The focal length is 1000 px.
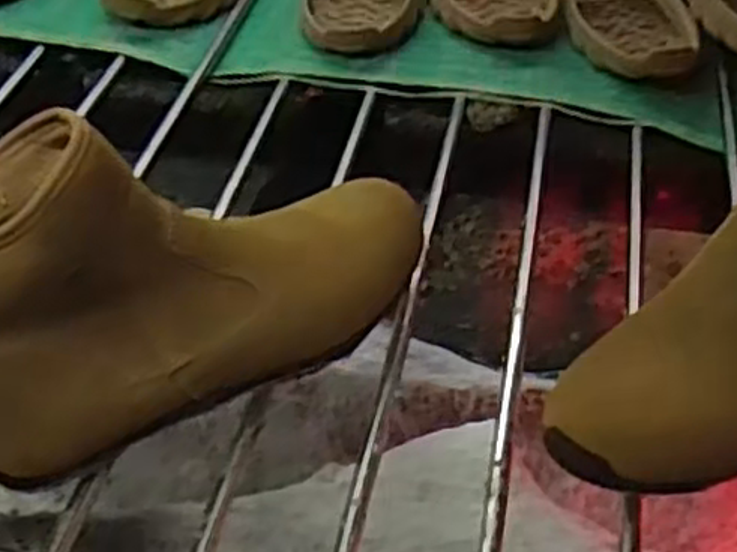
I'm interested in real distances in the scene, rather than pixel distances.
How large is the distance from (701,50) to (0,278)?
58.5 centimetres

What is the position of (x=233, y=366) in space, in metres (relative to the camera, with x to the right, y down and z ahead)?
(-0.070, 0.048, 0.527)

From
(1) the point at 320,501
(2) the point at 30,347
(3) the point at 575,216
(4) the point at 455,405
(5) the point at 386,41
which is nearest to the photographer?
(2) the point at 30,347

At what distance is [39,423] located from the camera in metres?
0.496

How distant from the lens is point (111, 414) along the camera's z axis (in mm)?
510

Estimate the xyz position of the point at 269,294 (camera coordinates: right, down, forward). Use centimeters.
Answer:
(-5.2, 1.0, 53.1)

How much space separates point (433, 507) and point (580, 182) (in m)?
0.524

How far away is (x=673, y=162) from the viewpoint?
1.042m

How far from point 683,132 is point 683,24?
4.80 inches

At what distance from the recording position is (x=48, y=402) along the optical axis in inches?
19.52

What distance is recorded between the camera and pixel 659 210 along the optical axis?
1.059 m

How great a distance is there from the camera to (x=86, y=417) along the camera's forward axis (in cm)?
50.6

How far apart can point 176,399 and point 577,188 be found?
61.5cm

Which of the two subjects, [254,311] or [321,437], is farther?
[321,437]

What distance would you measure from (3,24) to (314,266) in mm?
475

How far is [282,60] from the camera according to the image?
833 mm

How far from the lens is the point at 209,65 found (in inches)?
32.53

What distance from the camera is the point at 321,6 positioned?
881 mm

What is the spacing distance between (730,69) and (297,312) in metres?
0.461

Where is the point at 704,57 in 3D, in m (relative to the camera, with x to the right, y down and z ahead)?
(0.278, -0.181, 0.808)

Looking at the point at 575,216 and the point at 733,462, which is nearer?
the point at 733,462

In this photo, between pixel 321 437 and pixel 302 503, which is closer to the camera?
pixel 302 503

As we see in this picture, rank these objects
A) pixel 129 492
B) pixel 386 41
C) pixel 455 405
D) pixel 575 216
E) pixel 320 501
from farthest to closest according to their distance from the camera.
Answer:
1. pixel 575 216
2. pixel 386 41
3. pixel 129 492
4. pixel 455 405
5. pixel 320 501
